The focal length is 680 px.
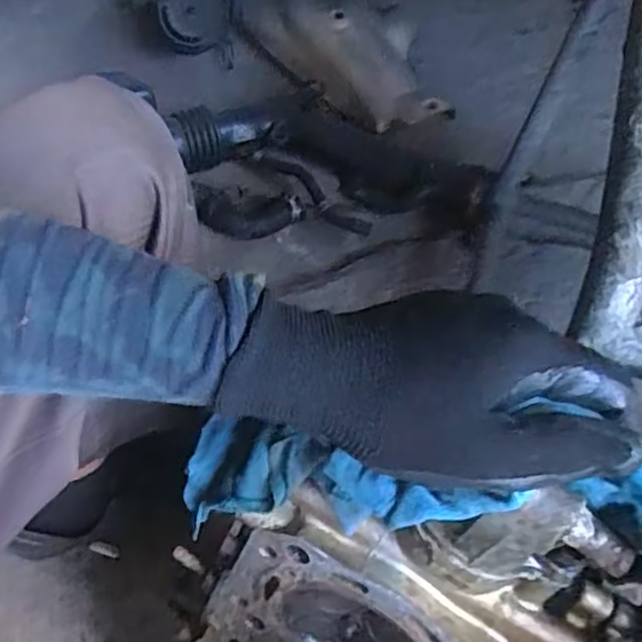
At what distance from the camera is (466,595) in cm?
33.4

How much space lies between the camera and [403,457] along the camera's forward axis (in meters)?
0.276

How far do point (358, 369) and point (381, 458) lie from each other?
0.036m

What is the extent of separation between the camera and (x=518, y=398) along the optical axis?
0.280 metres

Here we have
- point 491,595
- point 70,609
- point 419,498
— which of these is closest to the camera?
point 419,498

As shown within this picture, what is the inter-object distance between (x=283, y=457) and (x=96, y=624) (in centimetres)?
48.1

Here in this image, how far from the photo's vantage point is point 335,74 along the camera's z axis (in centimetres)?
103.8

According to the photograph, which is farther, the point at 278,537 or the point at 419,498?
the point at 278,537

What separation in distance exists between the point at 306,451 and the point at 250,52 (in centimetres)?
90.6

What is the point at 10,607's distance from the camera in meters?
0.664

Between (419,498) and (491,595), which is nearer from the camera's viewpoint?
(419,498)

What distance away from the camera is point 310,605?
0.367 metres

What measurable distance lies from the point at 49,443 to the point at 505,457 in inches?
9.95

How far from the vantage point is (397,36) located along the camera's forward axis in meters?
1.090

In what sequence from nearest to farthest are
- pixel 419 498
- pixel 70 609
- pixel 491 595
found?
pixel 419 498
pixel 491 595
pixel 70 609

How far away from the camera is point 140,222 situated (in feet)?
1.173

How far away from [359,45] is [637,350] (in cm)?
81.0

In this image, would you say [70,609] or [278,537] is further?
[70,609]

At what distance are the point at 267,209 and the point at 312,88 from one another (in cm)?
23.3

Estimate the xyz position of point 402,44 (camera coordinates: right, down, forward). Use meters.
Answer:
(0.118, -0.439, 1.094)

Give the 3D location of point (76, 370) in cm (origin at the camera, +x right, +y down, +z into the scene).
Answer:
(-10.6, 2.1, 28.0)

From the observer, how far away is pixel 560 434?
0.889 feet

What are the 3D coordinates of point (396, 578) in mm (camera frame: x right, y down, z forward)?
(32, 120, 332)
